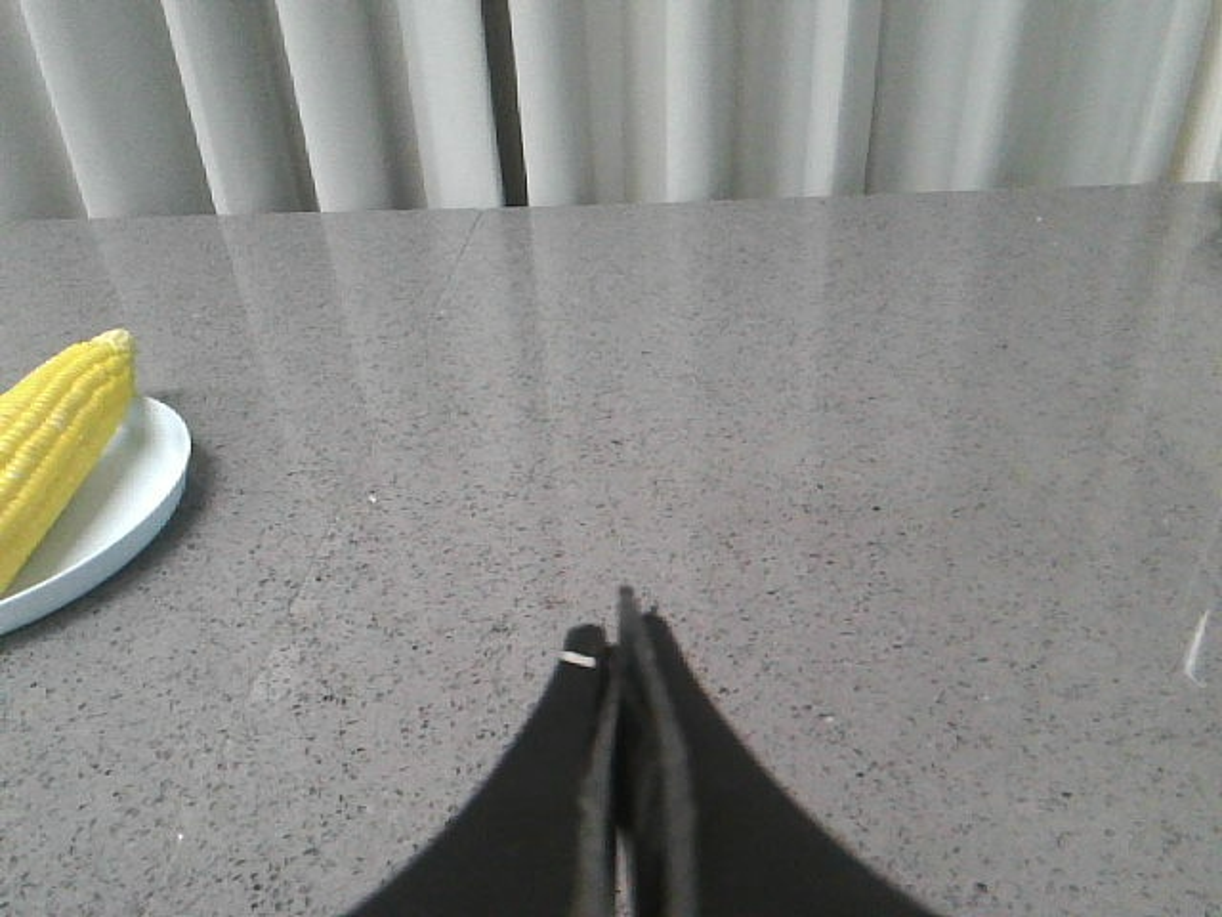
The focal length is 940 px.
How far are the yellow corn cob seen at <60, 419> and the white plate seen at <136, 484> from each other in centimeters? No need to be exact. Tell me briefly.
Estimated: 5 cm.
